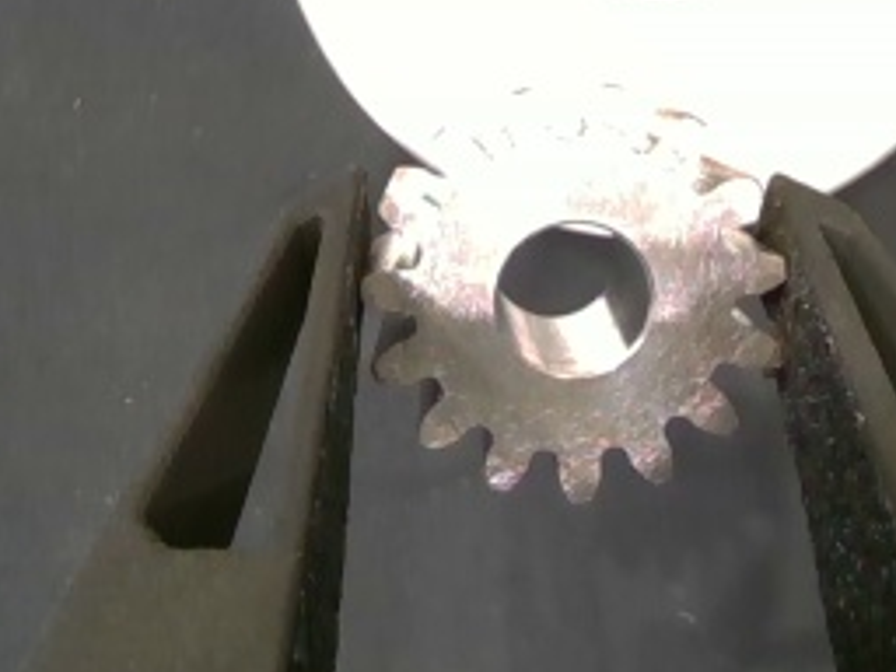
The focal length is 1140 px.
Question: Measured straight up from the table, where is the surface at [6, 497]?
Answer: It's 0.0 cm up.

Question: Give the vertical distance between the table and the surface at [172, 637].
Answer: It's 14.7 cm up.

